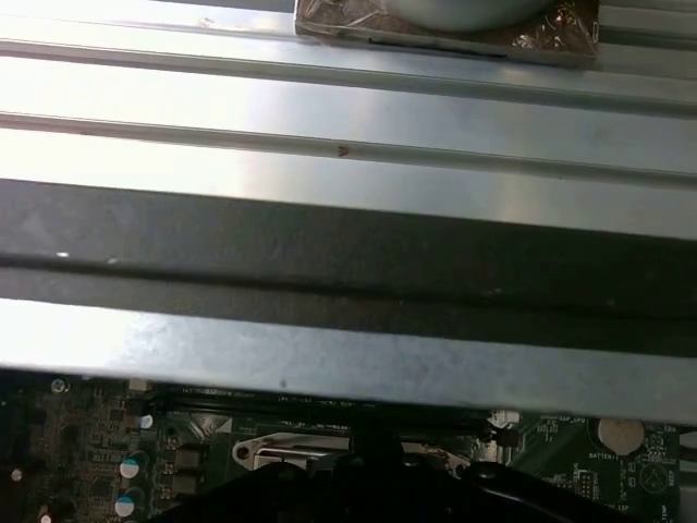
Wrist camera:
the depth at the spot at (554, 93)? Reply in plain English. 23.2 centimeters, roughly.
9.6 centimeters — is the spot at (306, 74) closer than that to the camera? Reply YES or NO. NO
Quick one: depth of the spot at (345, 62)? Reply in plain English. 23.0 centimeters or so.
Answer this for the image: the spot at (27, 503) closer to the camera than the spot at (136, 159)? Reply YES or NO. YES
Hey, which is nearer the camera, the spot at (415, 416) or the spot at (522, 194)? Reply in plain English. The spot at (415, 416), by the look of it.
From the spot at (554, 93), how far is the spot at (136, 159)? Reply in plain English. Roughly 22.4 centimeters in a straight line.
